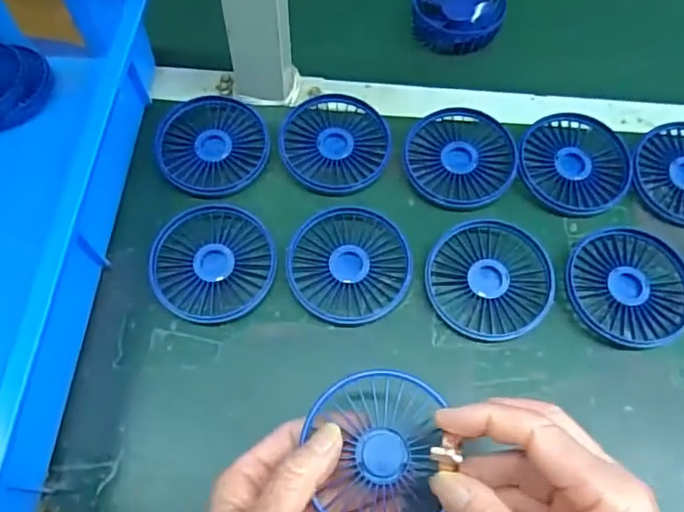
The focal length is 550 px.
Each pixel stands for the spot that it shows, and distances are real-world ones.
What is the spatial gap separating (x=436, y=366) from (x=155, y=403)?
0.619 ft

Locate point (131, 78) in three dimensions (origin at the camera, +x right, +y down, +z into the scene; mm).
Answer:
(-158, -133, 413)

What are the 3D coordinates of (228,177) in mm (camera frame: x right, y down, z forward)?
(-88, -62, 431)

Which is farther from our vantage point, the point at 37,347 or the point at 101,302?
the point at 101,302

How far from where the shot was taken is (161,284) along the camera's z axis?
39.0 centimetres

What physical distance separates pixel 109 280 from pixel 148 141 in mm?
118

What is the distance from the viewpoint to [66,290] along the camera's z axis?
13.16 inches

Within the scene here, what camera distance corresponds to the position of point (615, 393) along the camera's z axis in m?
0.371

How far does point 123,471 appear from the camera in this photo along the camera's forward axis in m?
0.347

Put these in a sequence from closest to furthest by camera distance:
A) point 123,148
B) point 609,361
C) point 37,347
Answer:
point 37,347 < point 609,361 < point 123,148

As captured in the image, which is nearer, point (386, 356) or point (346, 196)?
point (386, 356)

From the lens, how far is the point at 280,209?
42.1 cm

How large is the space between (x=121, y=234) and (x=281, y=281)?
0.421ft

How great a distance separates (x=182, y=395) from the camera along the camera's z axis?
0.365 metres

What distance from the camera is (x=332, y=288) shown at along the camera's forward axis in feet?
1.286

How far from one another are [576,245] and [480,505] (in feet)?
0.750

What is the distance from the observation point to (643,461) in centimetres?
35.4

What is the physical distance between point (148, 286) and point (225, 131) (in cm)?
14.1

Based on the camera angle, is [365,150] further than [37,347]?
Yes

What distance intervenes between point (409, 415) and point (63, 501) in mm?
223

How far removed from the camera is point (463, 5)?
0.541m

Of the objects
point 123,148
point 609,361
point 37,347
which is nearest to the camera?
point 37,347

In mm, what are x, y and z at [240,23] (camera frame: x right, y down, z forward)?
(-76, -175, 415)
